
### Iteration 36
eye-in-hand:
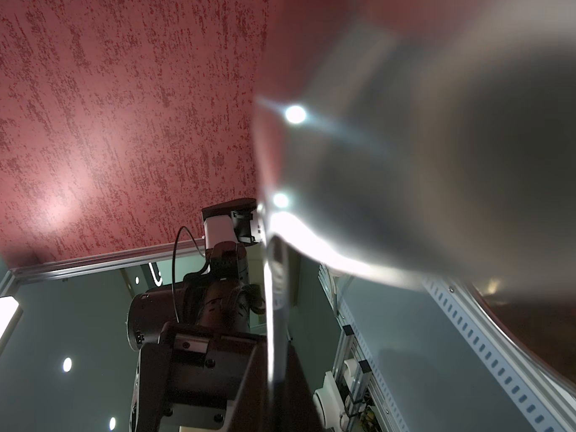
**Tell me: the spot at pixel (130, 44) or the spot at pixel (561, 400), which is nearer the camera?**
The spot at pixel (561, 400)


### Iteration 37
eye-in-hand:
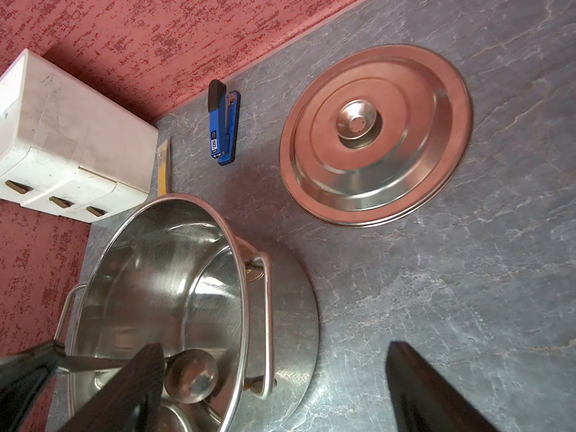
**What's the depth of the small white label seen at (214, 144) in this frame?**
20.0 inches

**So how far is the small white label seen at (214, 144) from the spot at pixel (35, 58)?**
14.0 inches

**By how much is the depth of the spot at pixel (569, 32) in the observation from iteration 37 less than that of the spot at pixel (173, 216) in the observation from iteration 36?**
18.3 inches

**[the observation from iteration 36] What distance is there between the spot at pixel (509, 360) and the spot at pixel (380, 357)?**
15.6 inches

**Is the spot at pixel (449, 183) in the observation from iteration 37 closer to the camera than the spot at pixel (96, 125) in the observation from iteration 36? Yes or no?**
Yes

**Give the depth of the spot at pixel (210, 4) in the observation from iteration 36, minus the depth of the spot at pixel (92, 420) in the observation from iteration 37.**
18.1 inches

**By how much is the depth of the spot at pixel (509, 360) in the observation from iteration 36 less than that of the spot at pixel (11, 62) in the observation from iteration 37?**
5.3 inches

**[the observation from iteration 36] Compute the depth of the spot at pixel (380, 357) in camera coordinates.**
30.7 inches

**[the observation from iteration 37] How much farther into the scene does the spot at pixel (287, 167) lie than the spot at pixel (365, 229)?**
3.2 inches

